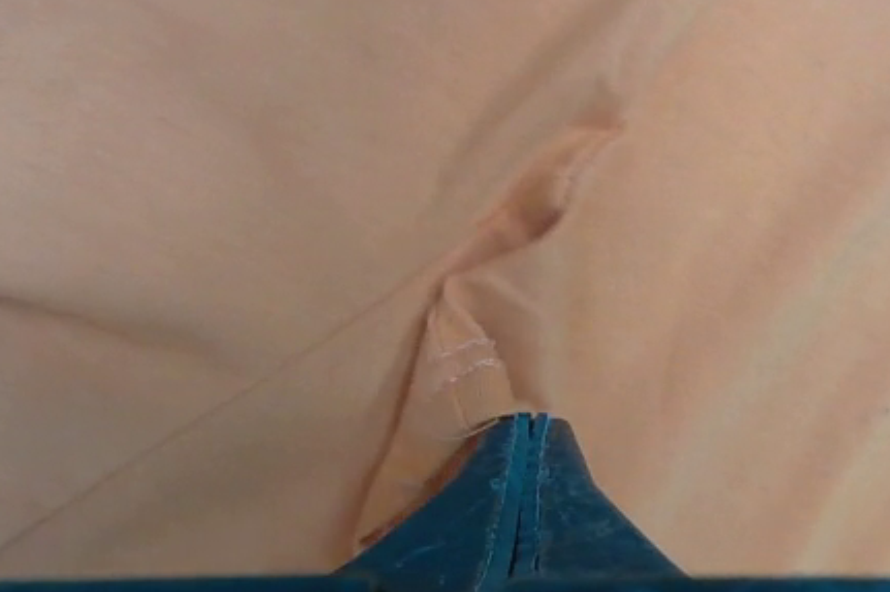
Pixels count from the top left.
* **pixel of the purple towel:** Not in this picture.
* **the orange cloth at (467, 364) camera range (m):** 0.163
